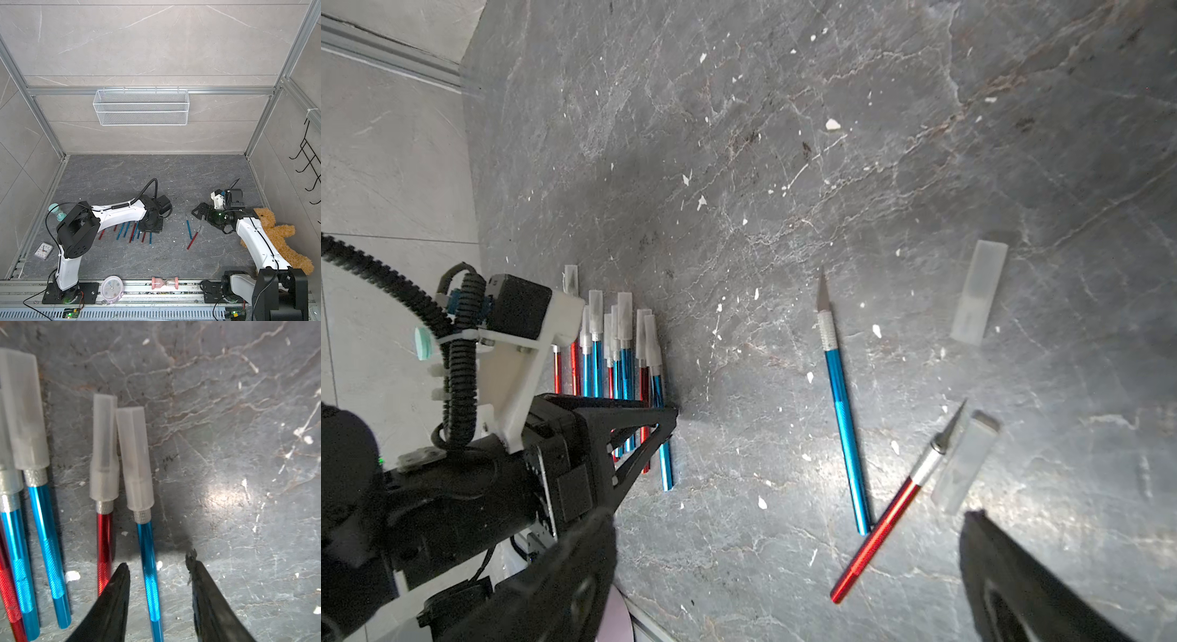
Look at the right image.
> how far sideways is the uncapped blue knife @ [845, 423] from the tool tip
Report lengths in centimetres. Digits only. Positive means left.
-2.8
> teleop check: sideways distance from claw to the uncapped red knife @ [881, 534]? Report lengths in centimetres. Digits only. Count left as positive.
-4.6
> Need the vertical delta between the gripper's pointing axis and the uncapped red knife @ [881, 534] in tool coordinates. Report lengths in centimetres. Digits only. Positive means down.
9.1
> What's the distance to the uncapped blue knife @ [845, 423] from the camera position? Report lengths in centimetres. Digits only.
19.7
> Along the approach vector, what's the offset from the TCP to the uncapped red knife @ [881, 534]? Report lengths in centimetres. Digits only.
6.1
